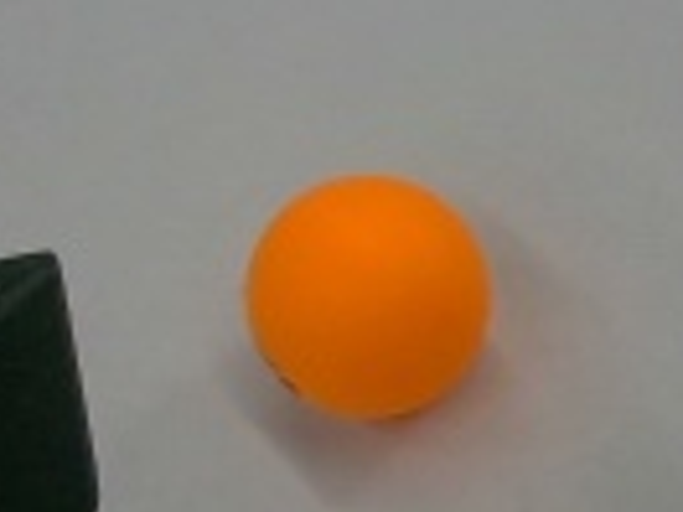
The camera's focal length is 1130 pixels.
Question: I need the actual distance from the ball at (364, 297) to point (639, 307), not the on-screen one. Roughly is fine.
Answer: roughly 6 cm

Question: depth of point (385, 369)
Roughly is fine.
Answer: roughly 18 cm

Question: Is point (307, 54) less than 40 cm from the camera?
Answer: yep

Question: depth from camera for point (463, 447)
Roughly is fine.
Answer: roughly 19 cm

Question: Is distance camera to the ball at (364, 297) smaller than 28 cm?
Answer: yep

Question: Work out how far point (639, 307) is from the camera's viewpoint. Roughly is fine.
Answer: roughly 20 cm

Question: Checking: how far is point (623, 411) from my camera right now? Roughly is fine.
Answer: roughly 19 cm

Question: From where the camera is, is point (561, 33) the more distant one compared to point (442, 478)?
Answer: yep

